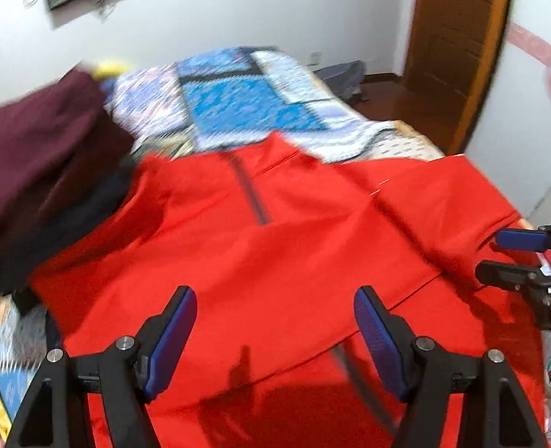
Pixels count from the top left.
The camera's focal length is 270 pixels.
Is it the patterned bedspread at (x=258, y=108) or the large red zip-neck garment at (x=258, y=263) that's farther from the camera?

the patterned bedspread

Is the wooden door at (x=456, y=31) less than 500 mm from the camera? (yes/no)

no

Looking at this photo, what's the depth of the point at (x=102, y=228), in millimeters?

~220 mm

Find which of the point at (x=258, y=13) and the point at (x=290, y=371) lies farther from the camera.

the point at (x=258, y=13)

